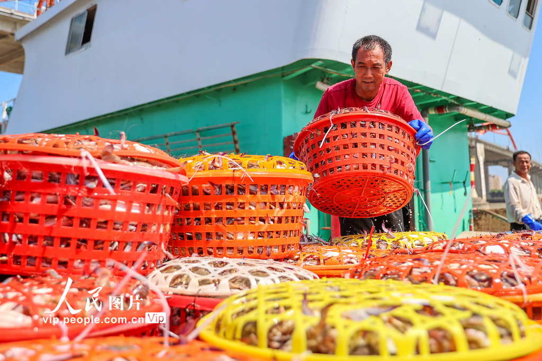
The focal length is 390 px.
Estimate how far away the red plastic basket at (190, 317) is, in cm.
102.9
